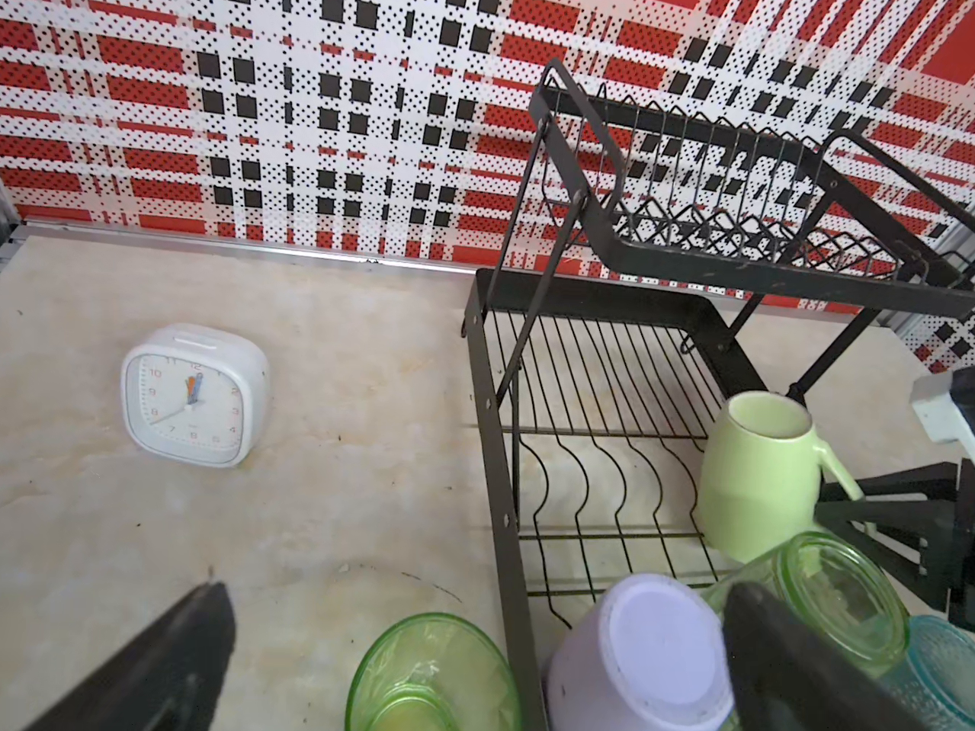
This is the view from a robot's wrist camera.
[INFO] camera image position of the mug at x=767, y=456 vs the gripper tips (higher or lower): higher
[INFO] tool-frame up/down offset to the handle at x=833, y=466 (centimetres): 16.1 down
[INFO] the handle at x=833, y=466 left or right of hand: right
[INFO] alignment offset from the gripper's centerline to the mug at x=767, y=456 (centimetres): 20.8 right, then 15.4 down
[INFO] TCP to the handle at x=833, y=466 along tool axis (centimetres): 21.6
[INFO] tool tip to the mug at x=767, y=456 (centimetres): 33.9
